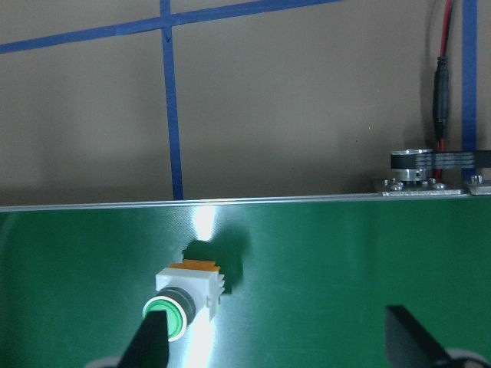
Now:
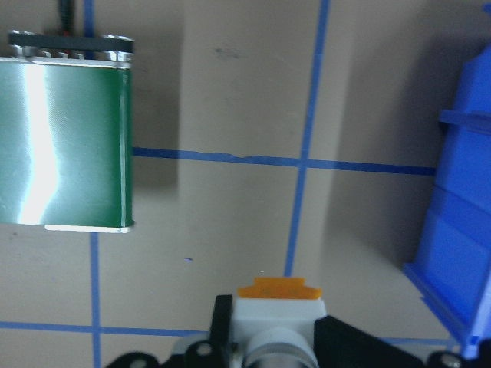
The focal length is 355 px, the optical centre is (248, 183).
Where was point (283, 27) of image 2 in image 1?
out of view
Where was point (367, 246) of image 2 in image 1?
out of view
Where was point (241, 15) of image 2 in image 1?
out of view
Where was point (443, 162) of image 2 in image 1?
out of view
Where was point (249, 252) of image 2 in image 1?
out of view
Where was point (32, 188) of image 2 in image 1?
out of view
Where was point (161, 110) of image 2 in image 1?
out of view
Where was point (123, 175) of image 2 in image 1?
out of view
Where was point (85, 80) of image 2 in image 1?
out of view
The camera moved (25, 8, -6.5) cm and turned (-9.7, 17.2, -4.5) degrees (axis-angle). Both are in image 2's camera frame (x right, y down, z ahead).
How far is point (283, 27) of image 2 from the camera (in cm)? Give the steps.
Same point in image 1: out of view, so can't triangulate
Depth by eye ≈ 36.7 cm
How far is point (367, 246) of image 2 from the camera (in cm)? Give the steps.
Same point in image 1: out of view, so can't triangulate
Depth by eye ≈ 44.2 cm
